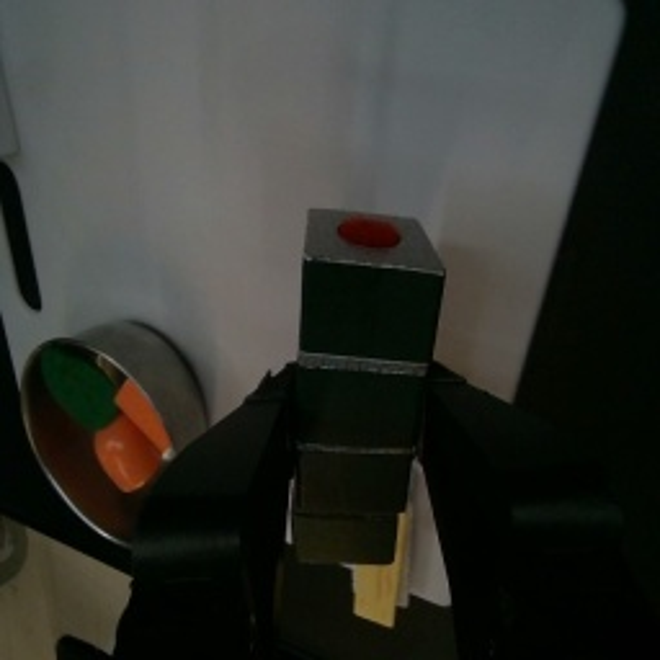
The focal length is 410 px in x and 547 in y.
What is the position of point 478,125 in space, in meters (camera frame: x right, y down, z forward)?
(0.062, -0.064, 0.170)

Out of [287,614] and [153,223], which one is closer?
[153,223]

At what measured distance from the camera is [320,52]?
0.180m

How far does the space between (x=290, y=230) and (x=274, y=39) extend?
0.067 metres

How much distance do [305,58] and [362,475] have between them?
0.140 metres

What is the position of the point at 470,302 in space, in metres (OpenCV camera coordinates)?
(0.067, -0.009, 0.195)

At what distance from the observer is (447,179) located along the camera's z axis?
181mm

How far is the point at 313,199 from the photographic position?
202 millimetres

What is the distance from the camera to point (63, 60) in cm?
21.9

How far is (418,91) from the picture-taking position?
173 millimetres

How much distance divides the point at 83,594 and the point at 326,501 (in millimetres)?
410

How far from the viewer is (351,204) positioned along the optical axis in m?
0.197

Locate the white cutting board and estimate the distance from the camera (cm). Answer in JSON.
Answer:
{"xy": [413, 130], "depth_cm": 17.8}

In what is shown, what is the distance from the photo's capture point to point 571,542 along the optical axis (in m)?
0.071

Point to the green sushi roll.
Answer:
[359, 331]

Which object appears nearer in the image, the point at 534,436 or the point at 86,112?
the point at 534,436

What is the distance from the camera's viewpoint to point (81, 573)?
0.395 meters

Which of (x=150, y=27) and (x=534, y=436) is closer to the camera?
(x=534, y=436)

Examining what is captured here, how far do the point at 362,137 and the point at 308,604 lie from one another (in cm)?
25.5
